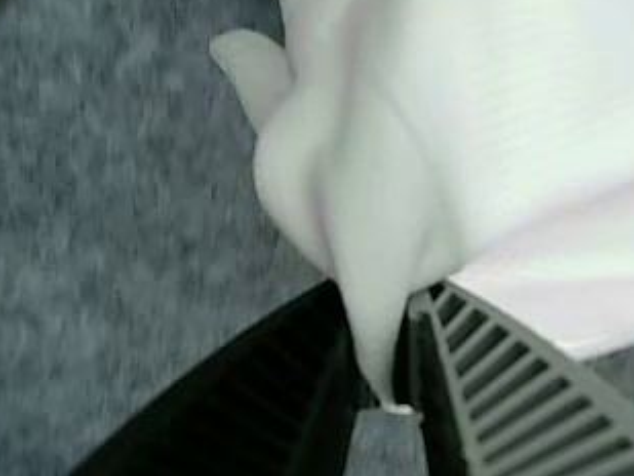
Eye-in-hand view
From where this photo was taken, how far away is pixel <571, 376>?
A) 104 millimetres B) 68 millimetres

A)

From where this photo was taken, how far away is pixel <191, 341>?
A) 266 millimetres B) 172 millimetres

A)

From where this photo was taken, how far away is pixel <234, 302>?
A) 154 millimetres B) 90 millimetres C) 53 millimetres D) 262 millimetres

D)

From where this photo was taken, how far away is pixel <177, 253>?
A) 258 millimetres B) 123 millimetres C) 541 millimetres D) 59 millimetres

A)

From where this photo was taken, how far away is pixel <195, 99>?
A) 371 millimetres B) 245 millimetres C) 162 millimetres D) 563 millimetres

B)

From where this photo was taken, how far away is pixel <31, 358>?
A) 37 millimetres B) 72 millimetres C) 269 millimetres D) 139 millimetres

C)

